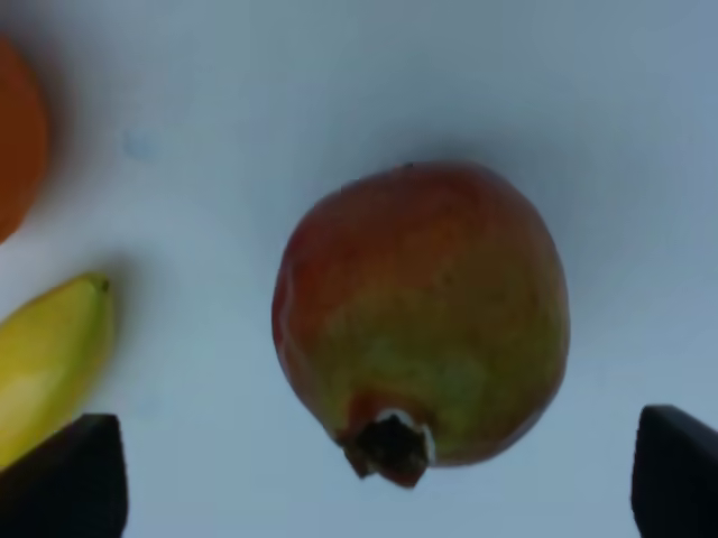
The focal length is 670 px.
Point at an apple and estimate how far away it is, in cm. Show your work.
Position in the image: (421, 315)
Endpoints: (370, 177), (475, 462)
Size in pixels = √((475 - 370)² + (462 - 177)²) = 304 px
Physical size ≈ 7.4 cm
Distance from the camera = focal length · physical size / size in pixels = 670 · 7.4 / 304 = 16.3 cm
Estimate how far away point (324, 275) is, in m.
0.164
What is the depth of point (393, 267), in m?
0.156
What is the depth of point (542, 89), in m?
0.214
